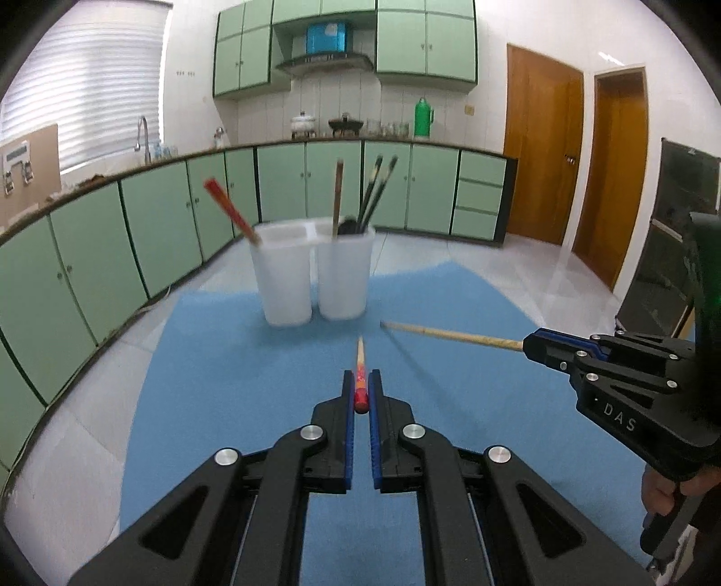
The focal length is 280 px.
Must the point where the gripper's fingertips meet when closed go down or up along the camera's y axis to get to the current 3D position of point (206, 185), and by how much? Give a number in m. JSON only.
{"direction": "up", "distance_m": 0.147}

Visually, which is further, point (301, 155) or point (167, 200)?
point (301, 155)

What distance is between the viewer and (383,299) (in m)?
0.433

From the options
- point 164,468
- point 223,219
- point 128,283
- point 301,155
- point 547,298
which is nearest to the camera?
point 164,468

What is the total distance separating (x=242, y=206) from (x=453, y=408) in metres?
2.262

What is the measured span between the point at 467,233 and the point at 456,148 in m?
0.699

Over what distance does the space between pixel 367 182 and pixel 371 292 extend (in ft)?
5.992

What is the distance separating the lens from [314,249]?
32.0 cm

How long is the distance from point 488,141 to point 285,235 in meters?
2.568

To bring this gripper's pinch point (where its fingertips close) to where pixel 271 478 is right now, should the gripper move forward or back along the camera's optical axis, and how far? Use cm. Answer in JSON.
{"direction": "back", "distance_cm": 7.6}

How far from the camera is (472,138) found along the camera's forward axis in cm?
205.9

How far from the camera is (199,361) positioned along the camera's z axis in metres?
0.301

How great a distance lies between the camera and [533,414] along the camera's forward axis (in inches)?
9.69

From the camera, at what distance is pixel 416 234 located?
7.255ft

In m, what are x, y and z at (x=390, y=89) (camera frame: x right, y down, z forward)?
(0.268, -1.990, 1.941)

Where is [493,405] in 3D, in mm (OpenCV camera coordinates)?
(144, 107, 263)

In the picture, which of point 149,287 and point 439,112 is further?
point 439,112

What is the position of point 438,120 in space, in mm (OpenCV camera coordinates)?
(708, -1697, 2034)

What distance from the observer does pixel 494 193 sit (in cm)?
182.8

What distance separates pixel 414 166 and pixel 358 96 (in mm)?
1014

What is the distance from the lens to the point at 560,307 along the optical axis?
136.9 centimetres

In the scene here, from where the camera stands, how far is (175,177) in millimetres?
1206

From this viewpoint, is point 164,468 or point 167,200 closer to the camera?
point 164,468

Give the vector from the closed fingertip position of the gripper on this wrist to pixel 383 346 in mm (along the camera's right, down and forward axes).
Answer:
(29, 15, 211)

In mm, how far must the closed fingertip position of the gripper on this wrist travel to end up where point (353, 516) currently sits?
136

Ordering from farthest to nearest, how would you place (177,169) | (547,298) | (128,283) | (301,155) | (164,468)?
(301,155) → (547,298) → (177,169) → (128,283) → (164,468)

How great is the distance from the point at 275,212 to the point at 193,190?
0.954 metres
